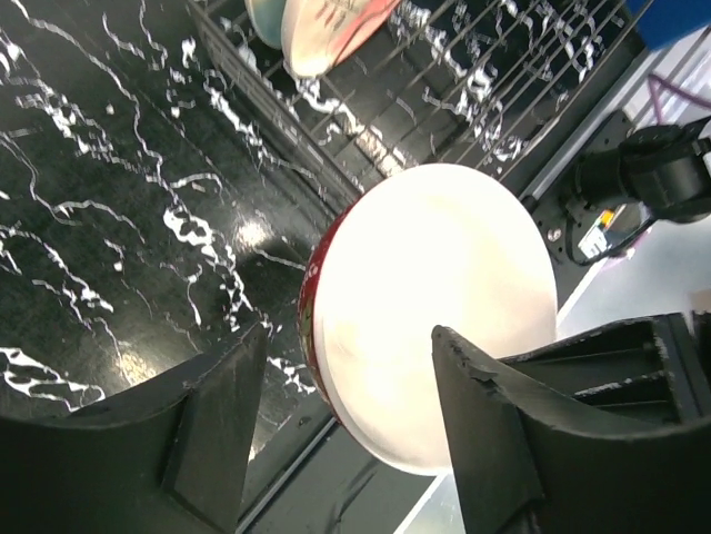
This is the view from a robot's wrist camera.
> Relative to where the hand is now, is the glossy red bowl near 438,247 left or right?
right
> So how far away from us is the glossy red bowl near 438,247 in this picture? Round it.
19 cm
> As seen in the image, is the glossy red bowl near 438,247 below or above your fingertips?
above
